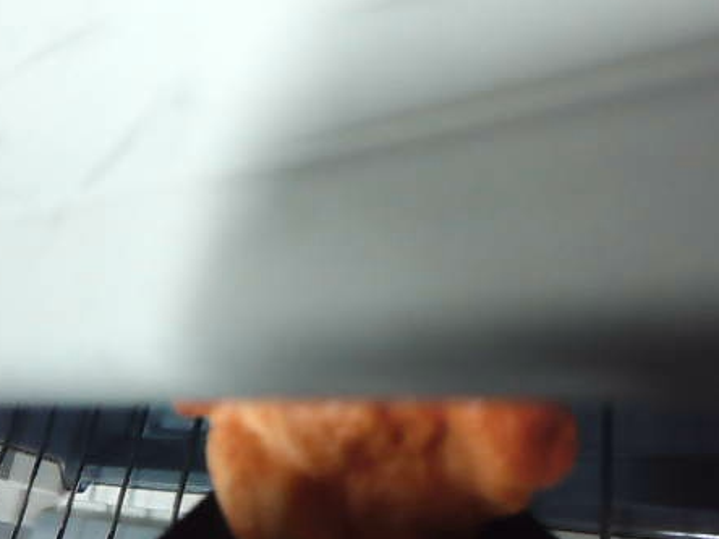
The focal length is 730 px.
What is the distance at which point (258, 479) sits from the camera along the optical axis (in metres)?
0.079

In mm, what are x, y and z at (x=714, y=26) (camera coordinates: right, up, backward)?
(16, 11, -34)

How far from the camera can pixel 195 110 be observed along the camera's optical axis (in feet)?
0.155

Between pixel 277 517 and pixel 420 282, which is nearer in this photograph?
pixel 420 282

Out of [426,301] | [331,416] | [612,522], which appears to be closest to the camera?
[426,301]

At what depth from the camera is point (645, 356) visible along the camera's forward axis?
32 mm

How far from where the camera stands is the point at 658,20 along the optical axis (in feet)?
0.116

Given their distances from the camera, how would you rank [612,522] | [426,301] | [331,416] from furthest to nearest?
[612,522]
[331,416]
[426,301]

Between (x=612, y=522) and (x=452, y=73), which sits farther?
(x=612, y=522)

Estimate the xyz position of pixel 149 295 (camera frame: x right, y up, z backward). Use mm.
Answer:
(-12, -1, -42)

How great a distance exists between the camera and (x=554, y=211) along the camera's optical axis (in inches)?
1.36

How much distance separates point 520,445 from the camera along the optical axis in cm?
7.7

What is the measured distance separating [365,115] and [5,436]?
10.44 inches

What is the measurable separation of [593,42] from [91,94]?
0.038 metres

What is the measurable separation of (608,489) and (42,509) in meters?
0.214

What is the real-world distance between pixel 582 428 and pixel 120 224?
0.159 metres

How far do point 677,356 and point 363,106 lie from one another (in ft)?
0.066

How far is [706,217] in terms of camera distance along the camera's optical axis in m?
0.033

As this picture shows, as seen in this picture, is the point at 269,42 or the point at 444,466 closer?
the point at 269,42

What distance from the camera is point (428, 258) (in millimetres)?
35

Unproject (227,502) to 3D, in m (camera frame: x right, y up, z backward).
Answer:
(-0.015, -0.026, -0.081)

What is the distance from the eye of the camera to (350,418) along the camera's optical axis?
0.077m

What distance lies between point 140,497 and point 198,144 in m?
0.245
